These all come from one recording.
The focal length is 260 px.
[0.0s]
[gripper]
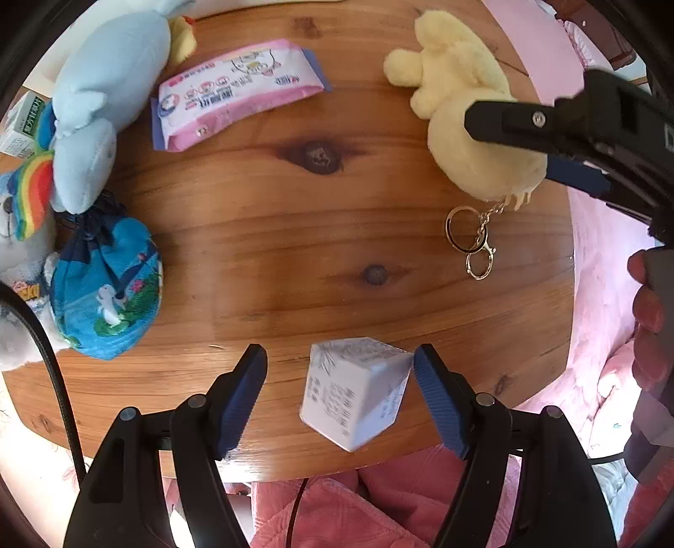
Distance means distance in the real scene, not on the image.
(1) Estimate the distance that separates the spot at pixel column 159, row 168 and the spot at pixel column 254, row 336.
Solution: about 11 centimeters
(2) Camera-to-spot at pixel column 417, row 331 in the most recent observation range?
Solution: about 14 centimeters
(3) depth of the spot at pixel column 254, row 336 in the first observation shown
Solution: about 12 centimeters
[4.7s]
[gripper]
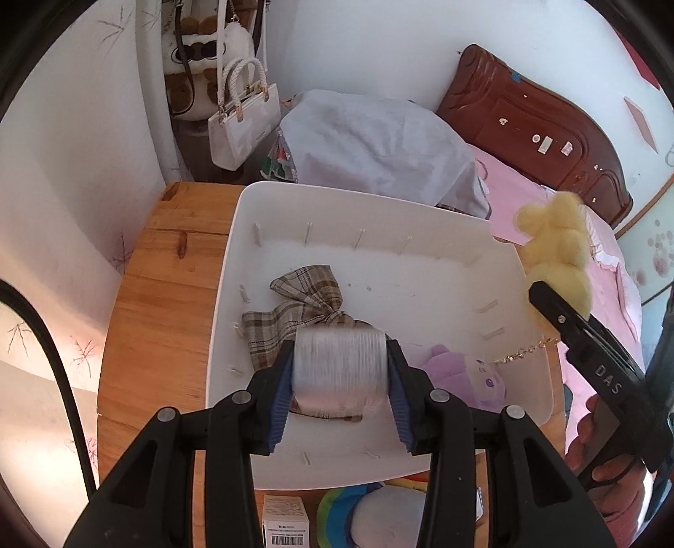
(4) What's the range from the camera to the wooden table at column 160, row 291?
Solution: about 22 centimeters
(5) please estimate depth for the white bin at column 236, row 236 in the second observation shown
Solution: about 20 centimeters
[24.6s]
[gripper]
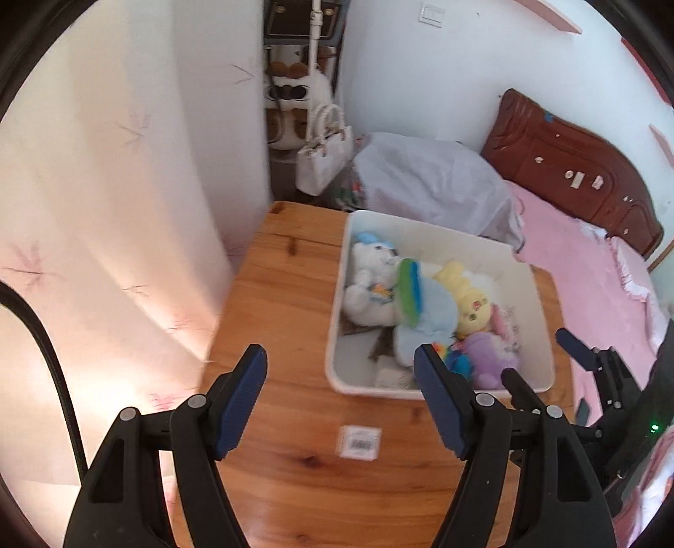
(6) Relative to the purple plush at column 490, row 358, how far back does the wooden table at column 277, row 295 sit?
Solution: about 11 centimeters
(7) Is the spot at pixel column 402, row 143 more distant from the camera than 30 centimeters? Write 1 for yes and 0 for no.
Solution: 1
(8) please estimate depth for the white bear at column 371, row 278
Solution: about 29 centimeters
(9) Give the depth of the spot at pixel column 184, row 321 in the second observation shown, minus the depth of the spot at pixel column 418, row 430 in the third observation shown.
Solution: -5 centimeters
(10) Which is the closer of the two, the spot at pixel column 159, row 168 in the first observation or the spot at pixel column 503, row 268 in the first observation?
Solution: the spot at pixel column 159, row 168 in the first observation
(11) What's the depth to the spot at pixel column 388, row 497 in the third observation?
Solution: about 22 centimeters
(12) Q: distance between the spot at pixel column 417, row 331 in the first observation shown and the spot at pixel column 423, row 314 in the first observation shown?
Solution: about 1 centimeter
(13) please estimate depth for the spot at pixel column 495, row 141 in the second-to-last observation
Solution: about 76 centimeters
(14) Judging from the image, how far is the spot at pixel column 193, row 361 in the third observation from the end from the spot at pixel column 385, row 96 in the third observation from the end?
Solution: about 18 centimeters
